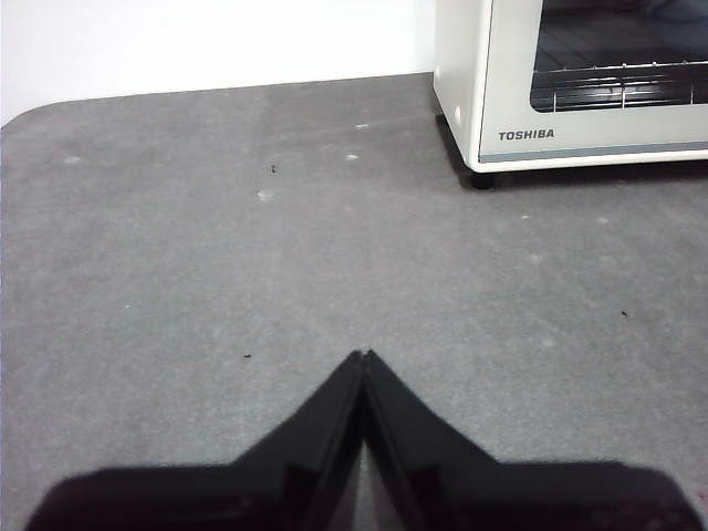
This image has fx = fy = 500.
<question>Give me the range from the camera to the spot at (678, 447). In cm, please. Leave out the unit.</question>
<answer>21.8</answer>
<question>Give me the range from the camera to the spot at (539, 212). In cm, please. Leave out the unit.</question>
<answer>37.7</answer>
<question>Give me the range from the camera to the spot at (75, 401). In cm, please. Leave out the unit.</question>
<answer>25.3</answer>
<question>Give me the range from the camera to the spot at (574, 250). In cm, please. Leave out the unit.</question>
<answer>33.7</answer>
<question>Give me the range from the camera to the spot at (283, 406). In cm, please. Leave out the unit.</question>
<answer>24.5</answer>
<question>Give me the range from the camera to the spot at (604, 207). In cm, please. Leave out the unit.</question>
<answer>37.8</answer>
